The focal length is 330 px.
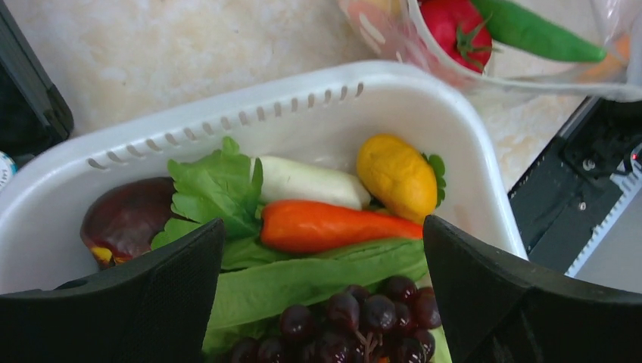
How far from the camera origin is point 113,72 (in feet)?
1.107

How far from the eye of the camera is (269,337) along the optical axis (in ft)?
0.630

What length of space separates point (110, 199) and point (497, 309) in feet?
0.779

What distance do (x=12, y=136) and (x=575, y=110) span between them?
2.002ft

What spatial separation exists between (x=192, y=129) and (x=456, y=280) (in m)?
0.173

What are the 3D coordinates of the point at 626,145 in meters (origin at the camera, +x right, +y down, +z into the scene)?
(0.381, -0.046, 0.410)

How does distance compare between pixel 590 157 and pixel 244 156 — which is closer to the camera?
pixel 244 156

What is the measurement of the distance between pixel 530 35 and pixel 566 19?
25.6 cm

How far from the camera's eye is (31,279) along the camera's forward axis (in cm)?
19.9

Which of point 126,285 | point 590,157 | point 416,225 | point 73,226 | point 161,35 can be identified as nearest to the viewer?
point 126,285

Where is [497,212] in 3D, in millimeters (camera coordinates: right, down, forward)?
(128, 24, 244)

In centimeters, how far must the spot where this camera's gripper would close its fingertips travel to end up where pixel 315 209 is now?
10.5

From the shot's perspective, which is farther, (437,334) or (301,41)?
(301,41)

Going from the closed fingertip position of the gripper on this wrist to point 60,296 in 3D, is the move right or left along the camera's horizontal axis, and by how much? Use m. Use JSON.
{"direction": "left", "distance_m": 0.048}

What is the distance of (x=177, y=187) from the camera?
0.230 metres

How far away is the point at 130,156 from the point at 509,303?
0.214m

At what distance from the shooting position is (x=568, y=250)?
0.399 m

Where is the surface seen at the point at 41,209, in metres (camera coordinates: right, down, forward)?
(-0.171, 0.017, 0.194)

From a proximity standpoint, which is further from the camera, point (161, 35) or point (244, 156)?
point (161, 35)

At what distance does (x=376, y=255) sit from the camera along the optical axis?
23.1 centimetres

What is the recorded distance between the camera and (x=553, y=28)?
0.796 feet

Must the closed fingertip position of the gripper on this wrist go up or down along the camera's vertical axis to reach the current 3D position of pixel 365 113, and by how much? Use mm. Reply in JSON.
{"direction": "up", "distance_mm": 74}

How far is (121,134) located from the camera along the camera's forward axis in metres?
0.196

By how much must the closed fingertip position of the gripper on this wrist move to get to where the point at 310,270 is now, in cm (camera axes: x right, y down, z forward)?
(-1.0, 4.0, 6.9)

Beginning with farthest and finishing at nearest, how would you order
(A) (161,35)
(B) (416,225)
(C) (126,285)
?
(A) (161,35) > (B) (416,225) > (C) (126,285)

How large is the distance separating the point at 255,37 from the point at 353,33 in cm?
11.3

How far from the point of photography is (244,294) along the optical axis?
208mm
